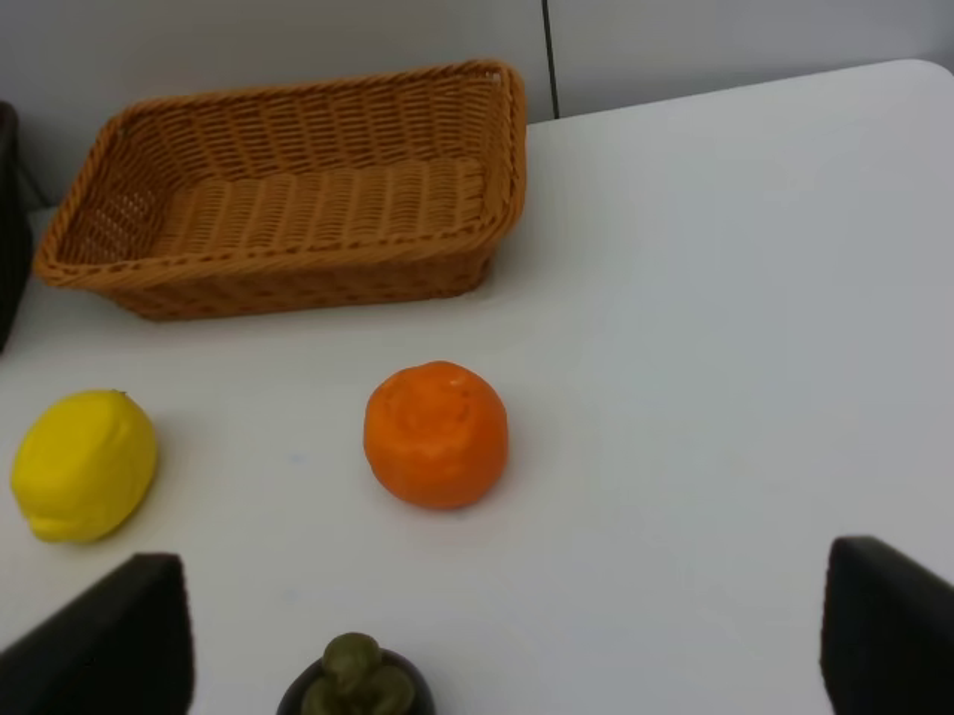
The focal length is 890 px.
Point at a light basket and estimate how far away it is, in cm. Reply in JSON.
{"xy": [283, 276], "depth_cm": 51.2}
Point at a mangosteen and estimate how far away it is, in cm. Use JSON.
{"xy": [358, 682], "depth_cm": 33.5}
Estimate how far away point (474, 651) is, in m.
0.397
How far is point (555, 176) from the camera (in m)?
0.609
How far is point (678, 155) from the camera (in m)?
0.600
